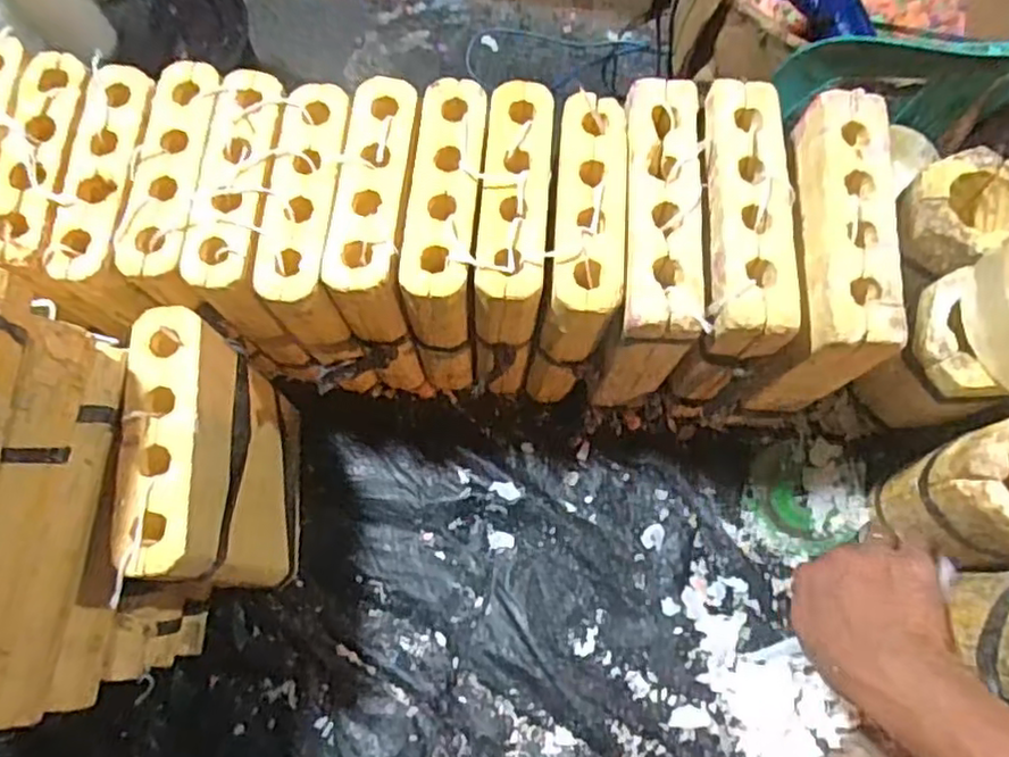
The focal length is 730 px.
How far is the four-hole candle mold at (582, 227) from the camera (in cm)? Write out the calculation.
Opposite edges: (603, 96), (562, 398)
True span ≈ 23.5 cm
Apparent span = √((603 − 562)² + (398 − 96)²) = 305 px
Depth = focal length × true span / apparent span = 730 × 23.5 / 305 = 56.2 cm
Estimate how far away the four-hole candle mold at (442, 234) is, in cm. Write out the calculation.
Opposite edges: (452, 78), (436, 388)
True span ≈ 23.5 cm
Apparent span = √((452 − 436)² + (388 − 78)²) = 310 px
Depth = focal length × true span / apparent span = 730 × 23.5 / 310 = 55.3 cm
